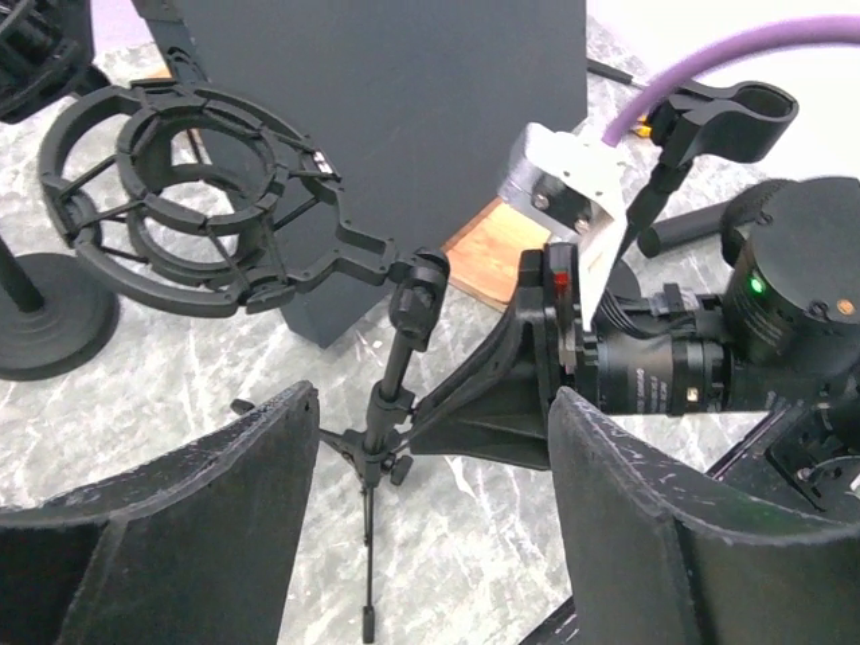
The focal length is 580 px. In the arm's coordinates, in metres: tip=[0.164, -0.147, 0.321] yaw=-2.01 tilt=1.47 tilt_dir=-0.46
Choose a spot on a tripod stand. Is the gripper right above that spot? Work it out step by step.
Tripod stand: pixel (34, 319)
Spot straight below the gripper: (344, 589)
Error right in the picture ≈ -0.253 m
Error up in the picture ≈ 0.172 m
Picture right, in the arm's axes = (cos(yaw), sin(yaw)) = (cos(-2.01), sin(-2.01)) = (-0.425, -0.905)
Picture up, in the arm's axes = (-sin(yaw), cos(yaw)) = (0.905, -0.425)
Move = error right * picture right + error up * picture up = -0.253 * (-0.425, -0.905) + 0.172 * (0.905, -0.425) = (0.263, 0.156) m
New position = tip + move = (0.164, -0.147) + (0.263, 0.156) = (0.427, 0.009) m
Length of the move = sqrt(0.263^2 + 0.156^2) = 0.306 m
Lined up (within 0.02 m)? 0.306 >= 0.02, so no
